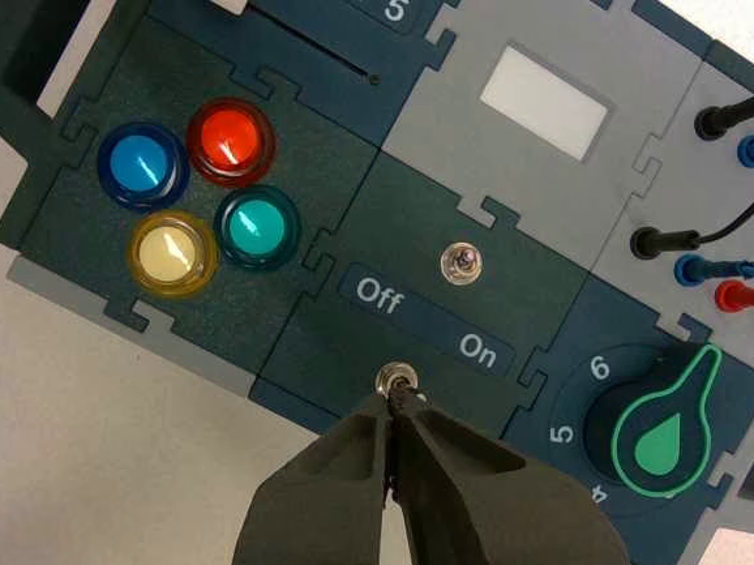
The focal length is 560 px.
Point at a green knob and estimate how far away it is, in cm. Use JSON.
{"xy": [664, 435], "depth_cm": 21.0}
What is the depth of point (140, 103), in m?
0.201
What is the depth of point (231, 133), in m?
0.198
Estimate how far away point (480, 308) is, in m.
0.219
